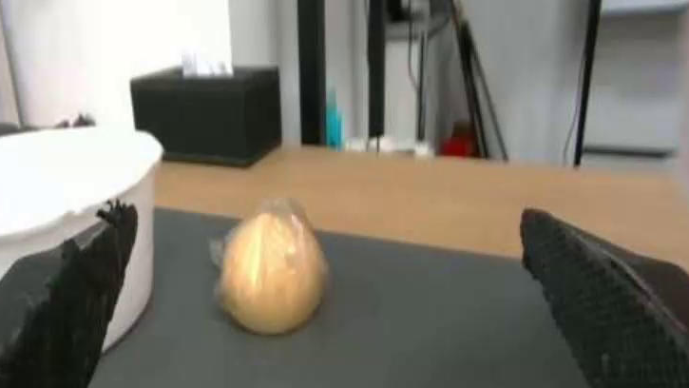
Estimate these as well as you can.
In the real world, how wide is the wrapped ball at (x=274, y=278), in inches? 3.1 inches.
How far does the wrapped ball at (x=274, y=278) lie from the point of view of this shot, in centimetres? 32.1 centimetres.
